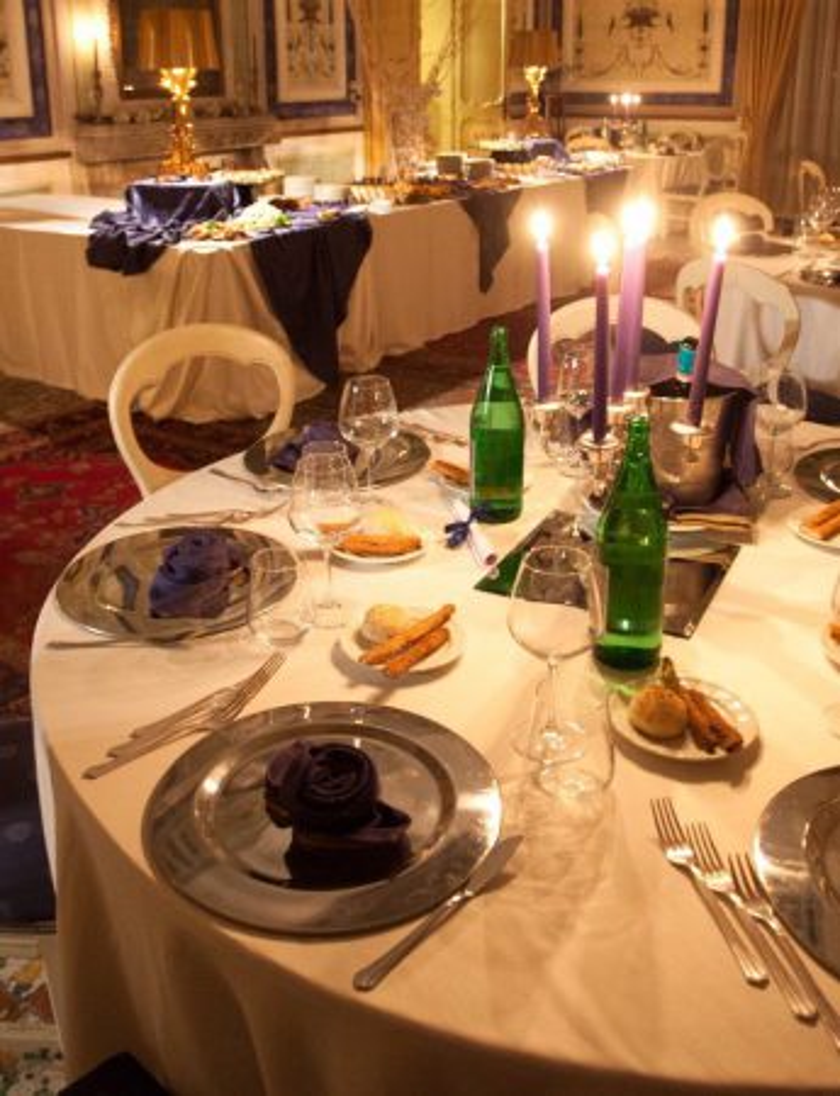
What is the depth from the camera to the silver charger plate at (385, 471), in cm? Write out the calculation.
Opposite edges: (243, 457), (429, 457)
True size parallel to the image plane ≈ 30.5 cm
Size in the image = 429 - 243 = 186 px
Focal length ≈ 1120 px
Depth = focal length × true size / size in the image = 1120 × 30.5 / 186 = 183.7 cm
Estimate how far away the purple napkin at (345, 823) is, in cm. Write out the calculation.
Opposite edges: (267, 815), (408, 815)
True size parallel to the image plane ≈ 11.8 cm
Size in the image = 408 - 267 = 141 px
Depth = focal length × true size / size in the image = 1120 × 11.8 / 141 = 93.7 cm
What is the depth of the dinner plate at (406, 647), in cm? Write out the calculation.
Opposite edges: (337, 646), (461, 640)
True size parallel to the image plane ≈ 14.1 cm
Size in the image = √((461 - 337)² + (646 - 640)²) = 124 px
Depth = focal length × true size / size in the image = 1120 × 14.1 / 124 = 127.4 cm
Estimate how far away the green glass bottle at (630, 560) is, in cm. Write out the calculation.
Opposite edges: (635, 415), (628, 674)
True size parallel to the image plane ≈ 29.5 cm
Size in the image = √((635 - 628)² + (674 - 415)²) = 259 px
Depth = focal length × true size / size in the image = 1120 × 29.5 / 259 = 127.6 cm
